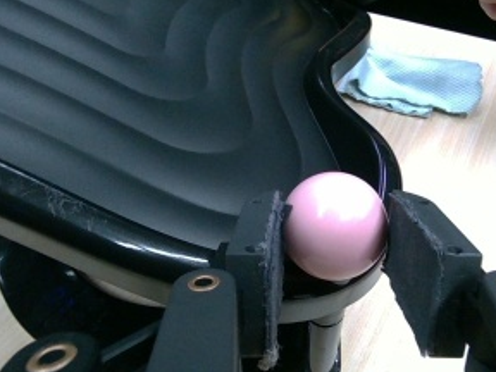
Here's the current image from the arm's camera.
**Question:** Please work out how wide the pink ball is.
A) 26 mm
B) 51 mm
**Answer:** A

